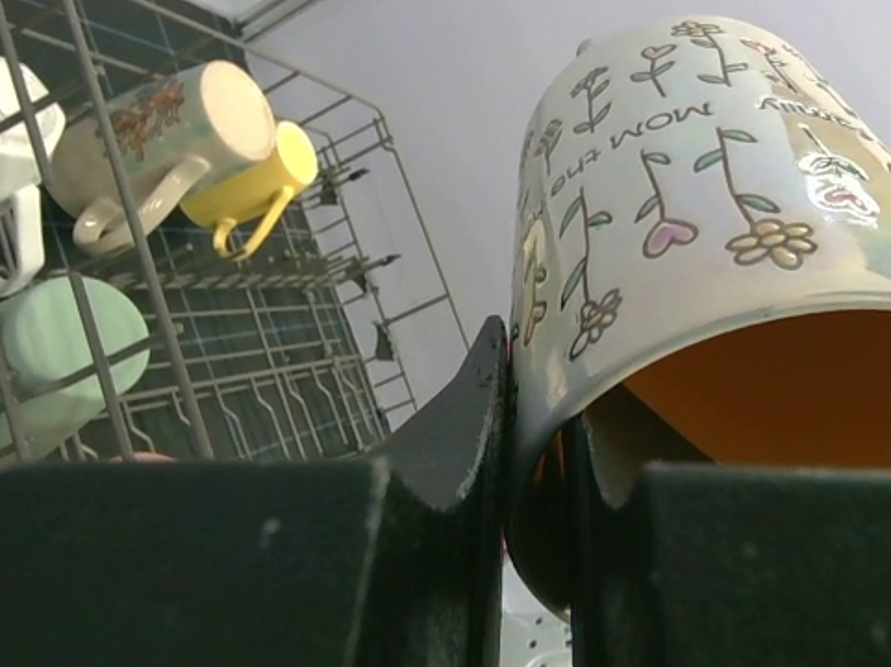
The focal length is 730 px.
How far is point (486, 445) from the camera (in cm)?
8.9
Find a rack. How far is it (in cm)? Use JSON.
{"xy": [260, 371], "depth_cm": 68.6}
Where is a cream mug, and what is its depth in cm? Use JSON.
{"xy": [732, 260], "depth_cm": 9.1}
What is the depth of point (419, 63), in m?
0.916
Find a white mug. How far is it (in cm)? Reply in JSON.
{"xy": [0, 171], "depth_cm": 35.3}
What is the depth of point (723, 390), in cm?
15.9
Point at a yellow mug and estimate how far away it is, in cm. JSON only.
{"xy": [273, 184], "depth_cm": 60.7}
